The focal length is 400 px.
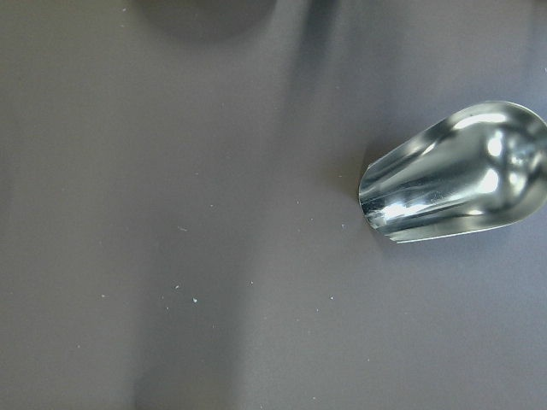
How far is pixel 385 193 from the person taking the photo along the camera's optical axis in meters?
0.331

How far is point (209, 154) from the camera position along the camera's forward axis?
0.344 meters

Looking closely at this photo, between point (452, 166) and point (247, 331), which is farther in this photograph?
point (247, 331)

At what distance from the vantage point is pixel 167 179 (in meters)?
0.343

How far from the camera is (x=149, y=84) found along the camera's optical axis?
1.134 ft

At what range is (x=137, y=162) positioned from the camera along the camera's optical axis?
0.344 m

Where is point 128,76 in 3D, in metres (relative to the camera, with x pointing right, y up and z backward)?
(-0.128, 0.112, -0.346)

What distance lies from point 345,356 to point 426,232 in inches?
4.94

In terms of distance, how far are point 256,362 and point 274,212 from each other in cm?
13.0

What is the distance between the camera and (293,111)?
1.130 ft

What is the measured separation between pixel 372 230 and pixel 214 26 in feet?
0.739

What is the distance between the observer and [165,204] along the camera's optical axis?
1.125 feet

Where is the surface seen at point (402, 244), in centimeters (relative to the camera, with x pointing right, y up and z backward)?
(11.1, -3.5, -34.1)

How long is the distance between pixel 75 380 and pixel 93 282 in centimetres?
8.6

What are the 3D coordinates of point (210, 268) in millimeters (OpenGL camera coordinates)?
(-55, -56, -341)

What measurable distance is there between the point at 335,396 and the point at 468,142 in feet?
0.785

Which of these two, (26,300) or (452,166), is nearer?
(452,166)

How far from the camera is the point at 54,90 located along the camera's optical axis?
0.346m

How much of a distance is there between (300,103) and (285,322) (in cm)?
19.0

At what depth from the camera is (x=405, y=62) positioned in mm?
345
